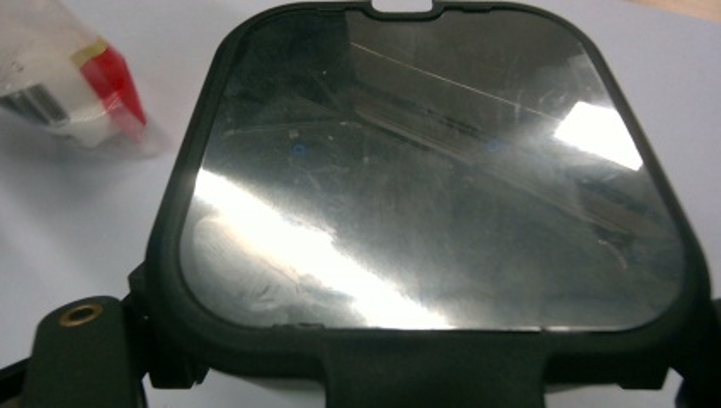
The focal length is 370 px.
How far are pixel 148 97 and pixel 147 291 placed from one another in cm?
21.7

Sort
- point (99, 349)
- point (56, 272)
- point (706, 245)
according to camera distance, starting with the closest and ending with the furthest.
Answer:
point (99, 349), point (706, 245), point (56, 272)

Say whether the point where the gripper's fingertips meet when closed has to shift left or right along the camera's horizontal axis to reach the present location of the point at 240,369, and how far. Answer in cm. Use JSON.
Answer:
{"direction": "left", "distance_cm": 2.9}

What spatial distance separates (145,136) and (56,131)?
4.5 cm

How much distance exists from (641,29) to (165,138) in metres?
0.303

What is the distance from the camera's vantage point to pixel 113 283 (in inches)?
6.91

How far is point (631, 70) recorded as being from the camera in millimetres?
215

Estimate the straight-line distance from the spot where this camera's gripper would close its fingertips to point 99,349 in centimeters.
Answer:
7.6

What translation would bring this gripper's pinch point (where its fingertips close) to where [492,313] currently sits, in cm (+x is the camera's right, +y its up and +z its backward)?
(1.5, -1.4, 4.5)

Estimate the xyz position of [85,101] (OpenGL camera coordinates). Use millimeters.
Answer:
(-136, 51, -182)

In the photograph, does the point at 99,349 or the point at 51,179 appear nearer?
the point at 99,349

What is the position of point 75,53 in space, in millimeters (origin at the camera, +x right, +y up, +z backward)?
(-133, 70, -171)

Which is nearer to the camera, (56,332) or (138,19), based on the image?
(56,332)

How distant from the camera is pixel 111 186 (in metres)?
0.206

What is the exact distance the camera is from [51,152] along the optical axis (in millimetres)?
224

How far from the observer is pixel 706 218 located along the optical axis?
16.4 cm

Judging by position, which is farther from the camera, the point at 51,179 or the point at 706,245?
the point at 51,179

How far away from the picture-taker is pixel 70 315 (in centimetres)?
6.8

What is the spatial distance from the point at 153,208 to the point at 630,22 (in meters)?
0.310

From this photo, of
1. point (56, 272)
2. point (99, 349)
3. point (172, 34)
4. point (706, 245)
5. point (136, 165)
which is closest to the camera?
point (99, 349)

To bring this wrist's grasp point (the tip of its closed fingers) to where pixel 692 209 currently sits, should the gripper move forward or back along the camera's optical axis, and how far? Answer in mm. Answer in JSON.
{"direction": "forward", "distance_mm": 54}

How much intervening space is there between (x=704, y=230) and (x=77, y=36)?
29.7cm

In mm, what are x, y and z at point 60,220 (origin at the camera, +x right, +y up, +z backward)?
(-162, -9, -198)

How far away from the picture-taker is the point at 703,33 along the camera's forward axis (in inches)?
8.82

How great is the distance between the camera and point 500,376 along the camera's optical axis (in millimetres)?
54

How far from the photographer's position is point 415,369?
2.19 inches

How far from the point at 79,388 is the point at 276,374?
27mm
